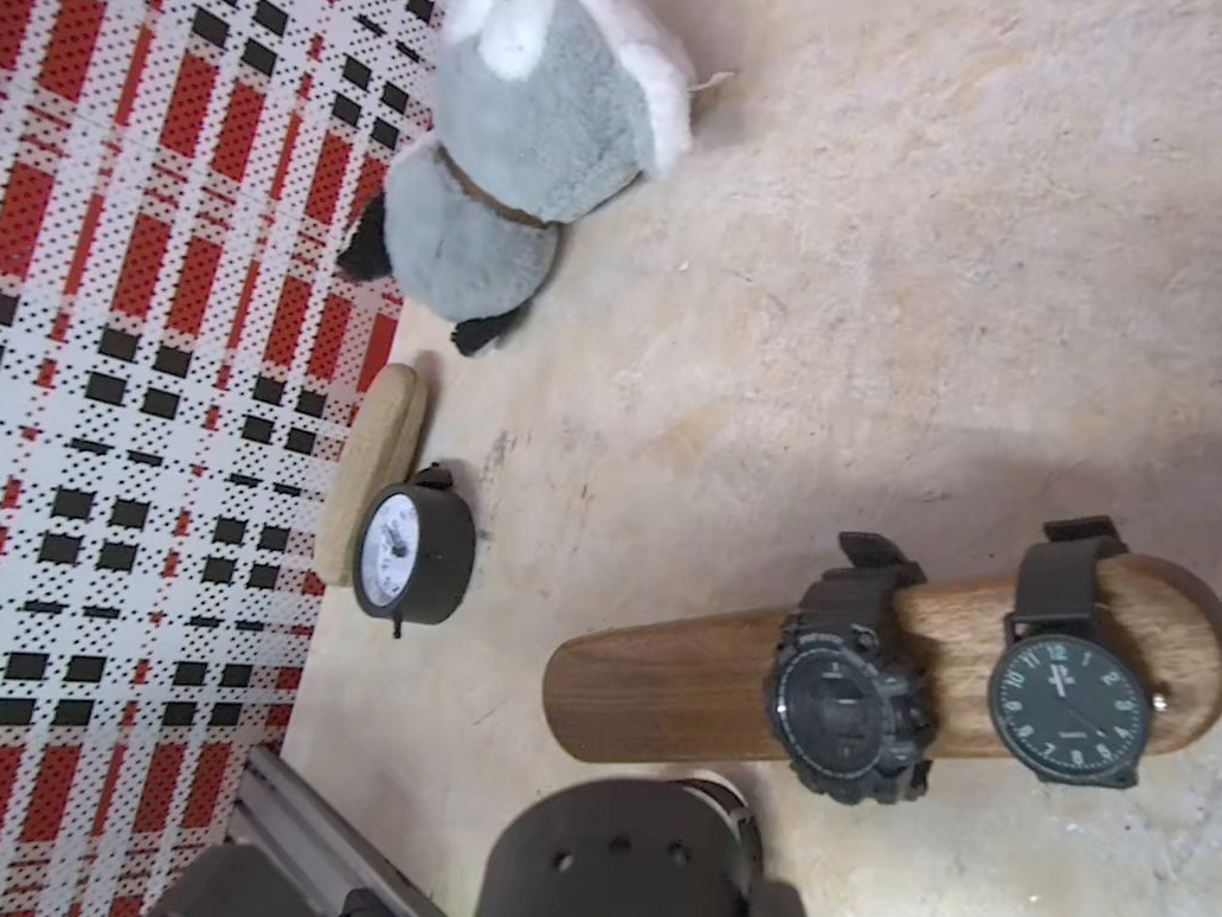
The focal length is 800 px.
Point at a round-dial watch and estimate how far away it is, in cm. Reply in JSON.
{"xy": [411, 571], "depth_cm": 50.8}
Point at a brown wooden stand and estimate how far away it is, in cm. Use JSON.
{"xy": [656, 690], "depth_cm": 30.4}
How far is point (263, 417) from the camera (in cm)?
63.8
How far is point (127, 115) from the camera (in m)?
0.544
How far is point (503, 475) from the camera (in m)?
0.532
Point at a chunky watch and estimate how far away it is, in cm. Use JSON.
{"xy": [846, 690], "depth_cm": 23.8}
